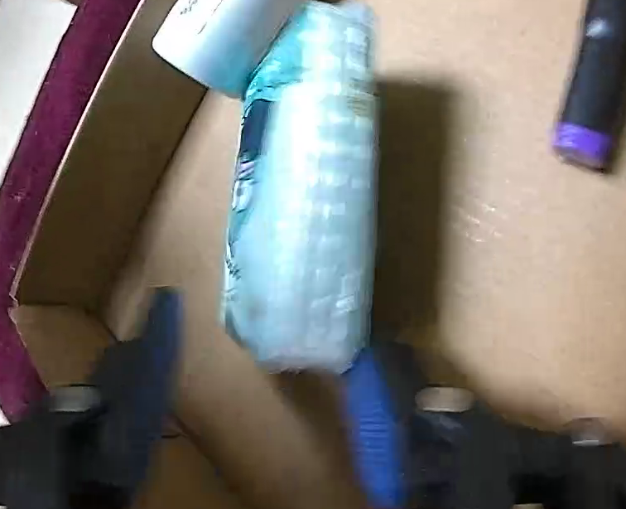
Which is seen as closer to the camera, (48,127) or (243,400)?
(243,400)

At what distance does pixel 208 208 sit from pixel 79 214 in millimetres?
47

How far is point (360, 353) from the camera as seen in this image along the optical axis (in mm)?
102

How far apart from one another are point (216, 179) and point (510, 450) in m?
0.118

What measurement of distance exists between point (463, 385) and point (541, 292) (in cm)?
2.7

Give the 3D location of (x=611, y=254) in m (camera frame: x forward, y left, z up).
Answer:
(0.097, -0.064, -0.002)

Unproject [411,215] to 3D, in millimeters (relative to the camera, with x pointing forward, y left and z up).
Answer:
(122, -24, 9)

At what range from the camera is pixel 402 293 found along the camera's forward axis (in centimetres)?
12.2

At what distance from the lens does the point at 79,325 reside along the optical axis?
0.172 meters

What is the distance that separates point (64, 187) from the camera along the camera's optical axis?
15.3 cm

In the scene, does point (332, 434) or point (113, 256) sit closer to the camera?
point (332, 434)

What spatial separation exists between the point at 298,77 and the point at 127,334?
0.118 meters

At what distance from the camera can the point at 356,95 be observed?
10.0 cm

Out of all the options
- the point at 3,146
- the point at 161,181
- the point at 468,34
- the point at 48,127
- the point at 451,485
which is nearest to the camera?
the point at 451,485

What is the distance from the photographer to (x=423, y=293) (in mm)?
119

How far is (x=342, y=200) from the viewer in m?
0.097

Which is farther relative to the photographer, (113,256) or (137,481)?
(113,256)

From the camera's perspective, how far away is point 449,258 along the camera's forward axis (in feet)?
0.382

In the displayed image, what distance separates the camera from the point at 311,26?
102 millimetres

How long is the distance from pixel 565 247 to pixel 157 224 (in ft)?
0.424

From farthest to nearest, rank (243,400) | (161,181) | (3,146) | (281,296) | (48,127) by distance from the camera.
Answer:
(3,146)
(48,127)
(161,181)
(243,400)
(281,296)

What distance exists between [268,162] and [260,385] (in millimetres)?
70

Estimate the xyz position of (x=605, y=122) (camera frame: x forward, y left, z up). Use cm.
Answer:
(8.9, -6.0, 2.4)
